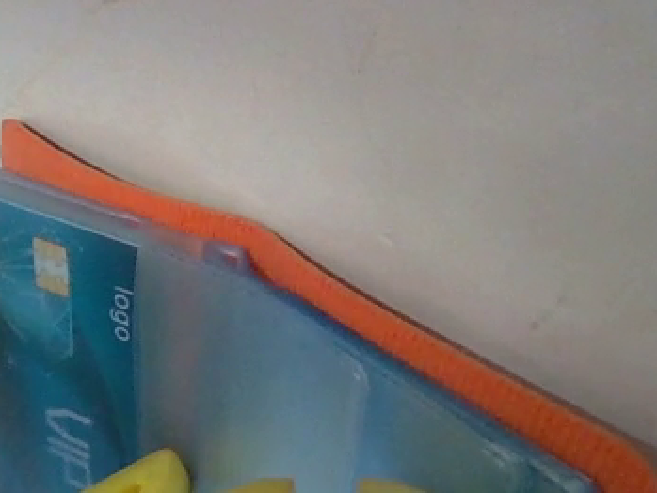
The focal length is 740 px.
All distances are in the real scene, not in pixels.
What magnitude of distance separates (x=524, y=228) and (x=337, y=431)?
4.2 cm

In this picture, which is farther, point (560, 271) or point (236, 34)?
point (236, 34)

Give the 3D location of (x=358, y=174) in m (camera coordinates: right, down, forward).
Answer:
(0.004, -0.010, 0.106)

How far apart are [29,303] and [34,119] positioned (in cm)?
3.9

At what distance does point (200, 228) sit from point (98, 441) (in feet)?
0.180

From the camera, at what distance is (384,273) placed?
108 millimetres

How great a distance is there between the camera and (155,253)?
0.126 m

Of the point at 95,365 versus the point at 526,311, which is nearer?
the point at 526,311

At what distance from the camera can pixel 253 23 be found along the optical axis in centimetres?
11.1

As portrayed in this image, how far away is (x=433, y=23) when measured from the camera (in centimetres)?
9.3

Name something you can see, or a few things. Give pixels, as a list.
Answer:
- clear sleeve (281,418)

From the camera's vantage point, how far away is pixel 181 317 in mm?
127

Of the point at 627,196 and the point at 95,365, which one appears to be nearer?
the point at 627,196

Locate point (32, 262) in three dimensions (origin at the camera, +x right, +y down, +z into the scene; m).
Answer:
(-0.058, 0.003, 0.143)

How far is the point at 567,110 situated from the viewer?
85mm

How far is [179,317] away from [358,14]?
60 mm

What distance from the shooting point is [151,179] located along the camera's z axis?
0.136m

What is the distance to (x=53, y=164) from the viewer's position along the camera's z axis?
0.150m
